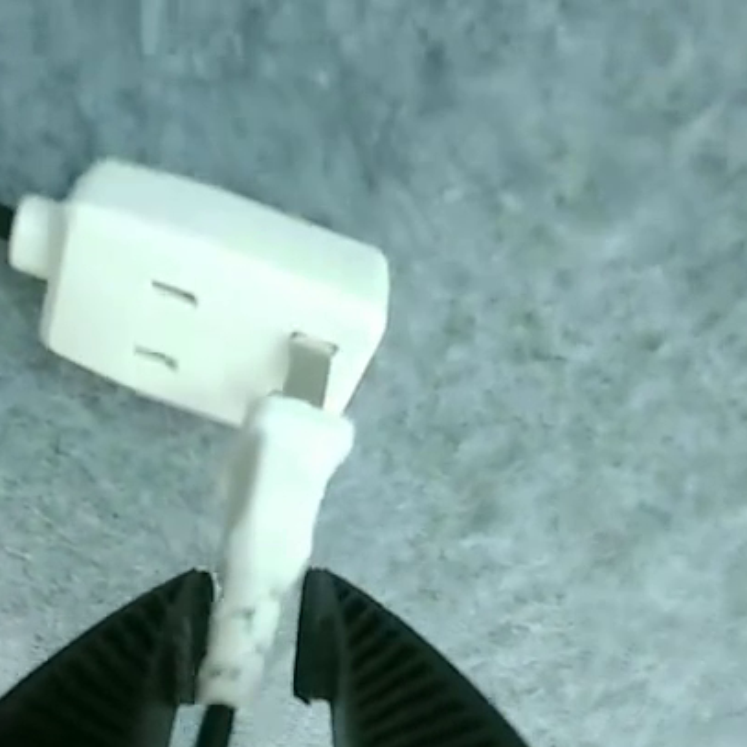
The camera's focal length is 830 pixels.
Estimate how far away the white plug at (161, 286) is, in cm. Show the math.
Real size ≈ 5.7 cm
Opposite edges: (11, 236), (371, 356)
Size in pixels = √((371 - 11)² + (356 - 236)²) = 379 px
Depth = focal length · real size / size in pixels = 830 · 5.7 / 379 = 12.5 cm
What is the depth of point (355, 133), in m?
0.119
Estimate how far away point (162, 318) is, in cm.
12.6
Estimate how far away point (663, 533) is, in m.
0.165
